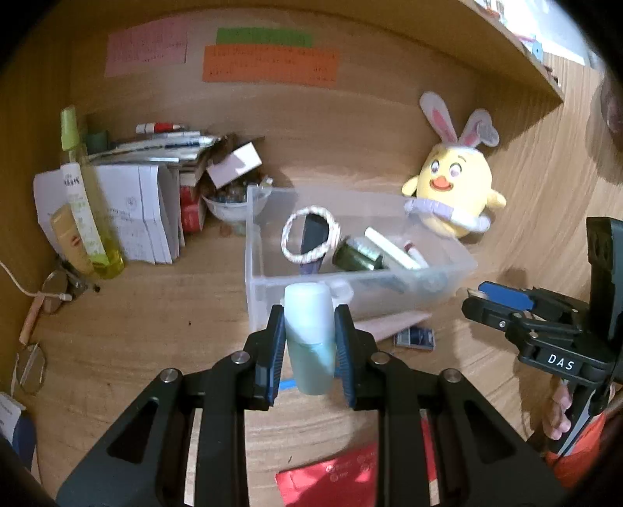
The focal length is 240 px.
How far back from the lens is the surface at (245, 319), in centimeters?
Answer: Roughly 23.3 centimeters
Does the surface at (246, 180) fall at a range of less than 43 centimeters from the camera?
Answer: Yep
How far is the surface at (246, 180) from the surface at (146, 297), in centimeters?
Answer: Roughly 21.7 centimeters
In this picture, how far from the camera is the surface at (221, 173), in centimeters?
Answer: Roughly 29.7 centimeters
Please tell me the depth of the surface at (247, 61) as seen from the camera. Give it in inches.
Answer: Roughly 10.4 inches
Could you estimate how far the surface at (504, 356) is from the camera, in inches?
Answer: Roughly 8.5 inches
